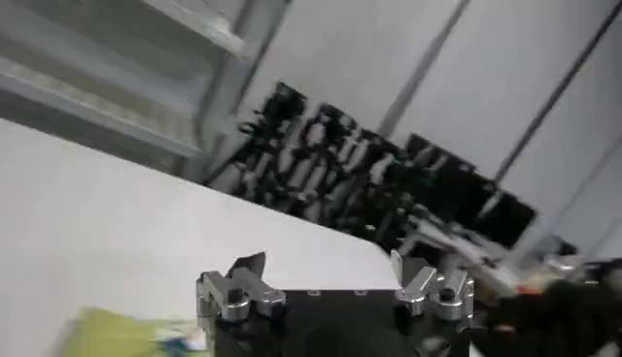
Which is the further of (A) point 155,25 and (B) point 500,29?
(B) point 500,29

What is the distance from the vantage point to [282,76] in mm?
1641

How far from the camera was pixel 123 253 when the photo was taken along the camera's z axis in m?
0.375

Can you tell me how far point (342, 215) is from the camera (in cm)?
158.2

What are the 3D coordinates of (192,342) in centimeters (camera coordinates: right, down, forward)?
(-11.7, 15.8, 31.4)

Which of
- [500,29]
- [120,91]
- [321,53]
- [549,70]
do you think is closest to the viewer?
[120,91]

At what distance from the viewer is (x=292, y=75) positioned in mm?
1662

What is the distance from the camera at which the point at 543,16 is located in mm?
2190

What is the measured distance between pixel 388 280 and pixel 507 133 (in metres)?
2.350

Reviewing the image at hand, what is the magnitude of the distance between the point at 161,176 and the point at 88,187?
0.159 m

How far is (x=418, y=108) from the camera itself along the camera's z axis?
2093 millimetres

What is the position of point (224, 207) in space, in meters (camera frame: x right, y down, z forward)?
(-0.173, 0.049, 0.638)

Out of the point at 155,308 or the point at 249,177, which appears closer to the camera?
the point at 155,308

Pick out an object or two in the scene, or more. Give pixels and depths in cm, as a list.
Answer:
- white wall (390,48): 184.1 cm
- white table (107,223): 40.9 cm
- lime T-shirt (112,335): 27.7 cm

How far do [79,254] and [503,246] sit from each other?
2244mm

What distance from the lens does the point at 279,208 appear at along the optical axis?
1.362 metres

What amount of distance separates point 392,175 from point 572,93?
1949 millimetres

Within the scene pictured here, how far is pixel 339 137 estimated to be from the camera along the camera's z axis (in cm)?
141.5
